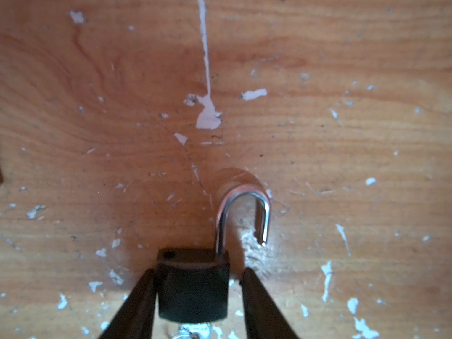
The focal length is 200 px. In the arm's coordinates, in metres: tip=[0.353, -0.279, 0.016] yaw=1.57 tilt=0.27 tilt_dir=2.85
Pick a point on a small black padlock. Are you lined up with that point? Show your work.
Small black padlock: pixel (193, 289)
Where the gripper would land: (195, 280)
Error right in the image ≈ -0.002 m
Error up in the image ≈ 0.003 m
Image right, in the arm's axes = (cos(yaw), sin(yaw)) = (cos(1.57), sin(1.57)) = (0.001, 1.000)
Image up, in the arm's axes = (-sin(yaw), cos(yaw)) = (-1.000, 0.001)
Move = error right * image right + error up * image up = -0.002 * (0.001, 1.000) + 0.003 * (-1.000, 0.001) = (-0.003, -0.002) m
Target = tip + move = (0.353, -0.279) + (-0.003, -0.002) = (0.350, -0.281) m
Length of the move = sqrt((-0.003)^2 + (-0.002)^2) = 0.004 m
Lined up (within 0.02 m)? 0.004 < 0.02, so yes
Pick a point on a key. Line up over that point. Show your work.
Key: pixel (193, 332)
Where the gripper would land: (195, 280)
Error right in the image ≈ -0.001 m
Error up in the image ≈ -0.034 m
Image right, in the arm's axes = (cos(yaw), sin(yaw)) = (cos(1.57), sin(1.57)) = (0.001, 1.000)
Image up, in the arm's axes = (-sin(yaw), cos(yaw)) = (-1.000, 0.001)
Move = error right * image right + error up * image up = -0.001 * (0.001, 1.000) + (-0.034) * (-1.000, 0.001) = (0.034, -0.001) m
Target = tip + move = (0.353, -0.279) + (0.034, -0.001) = (0.387, -0.280) m
Length of the move = sqrt(0.034^2 + (-0.001)^2) = 0.034 m
Already lined up (within 0.02 m)? 0.034 >= 0.02, so no
